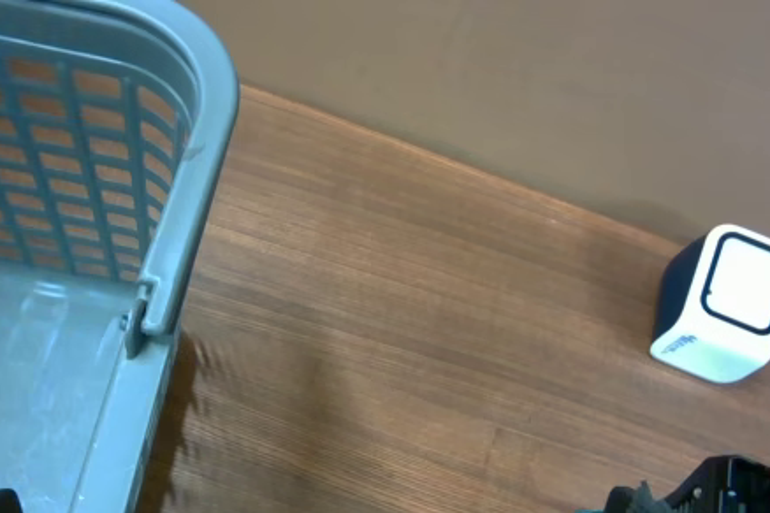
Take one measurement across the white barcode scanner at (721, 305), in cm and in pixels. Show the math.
Physical size ≈ 14.2 cm
Edges: (700, 376), (746, 228)
Apparent size = sqrt((746 - 700)^2 + (376 - 228)^2) = 155 px
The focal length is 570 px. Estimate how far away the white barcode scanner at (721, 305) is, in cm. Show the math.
Depth = focal length * physical size / apparent size = 570 * 14.2 / 155 = 52.2 cm
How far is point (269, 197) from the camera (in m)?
0.572
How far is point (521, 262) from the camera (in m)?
0.581
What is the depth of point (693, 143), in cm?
52.7
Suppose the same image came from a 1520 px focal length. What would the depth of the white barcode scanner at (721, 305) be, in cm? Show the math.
Depth = focal length * physical size / apparent size = 1520 * 14.2 / 155 = 139.3 cm
